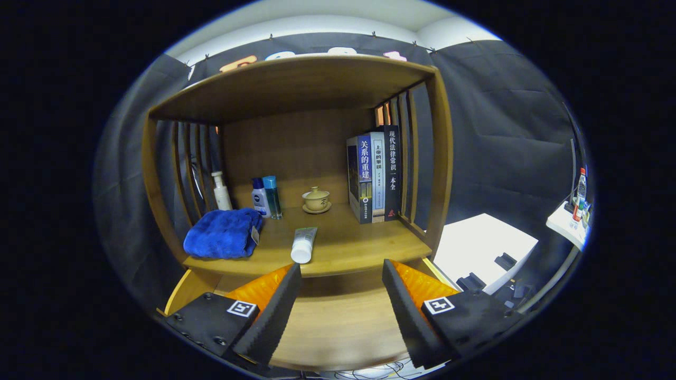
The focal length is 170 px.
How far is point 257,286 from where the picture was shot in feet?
0.31

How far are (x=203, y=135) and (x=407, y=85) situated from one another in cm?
55.0

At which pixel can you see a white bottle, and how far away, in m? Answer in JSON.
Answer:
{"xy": [221, 191], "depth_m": 0.423}

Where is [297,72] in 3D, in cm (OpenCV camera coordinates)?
(-7.4, -23.0, 20.1)

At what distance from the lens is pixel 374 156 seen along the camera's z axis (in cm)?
38.3

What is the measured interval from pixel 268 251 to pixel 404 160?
38.5 cm

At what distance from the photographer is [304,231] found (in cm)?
37.9

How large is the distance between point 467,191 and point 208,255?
142.7 centimetres

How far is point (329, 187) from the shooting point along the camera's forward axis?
59.2 cm

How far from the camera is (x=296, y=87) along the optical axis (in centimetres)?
27.6

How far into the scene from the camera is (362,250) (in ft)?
1.08

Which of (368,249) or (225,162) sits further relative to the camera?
(225,162)

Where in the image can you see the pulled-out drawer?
[338,327]

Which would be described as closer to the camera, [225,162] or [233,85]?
[233,85]

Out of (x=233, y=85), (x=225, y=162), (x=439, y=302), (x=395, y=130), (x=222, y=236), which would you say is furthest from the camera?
(x=225, y=162)

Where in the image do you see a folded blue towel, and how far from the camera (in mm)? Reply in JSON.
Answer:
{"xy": [224, 233], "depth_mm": 286}

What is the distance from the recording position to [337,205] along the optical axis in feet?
1.95

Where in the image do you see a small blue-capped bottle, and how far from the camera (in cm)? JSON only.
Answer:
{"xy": [259, 197], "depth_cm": 48.6}

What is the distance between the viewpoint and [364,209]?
42.8 cm

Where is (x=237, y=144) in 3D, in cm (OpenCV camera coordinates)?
(-36.2, -20.5, 49.1)

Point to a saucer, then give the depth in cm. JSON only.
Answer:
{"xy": [317, 210], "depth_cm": 51.9}

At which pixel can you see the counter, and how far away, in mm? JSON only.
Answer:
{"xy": [359, 248], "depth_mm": 336}

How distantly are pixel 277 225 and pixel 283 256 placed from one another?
161 millimetres
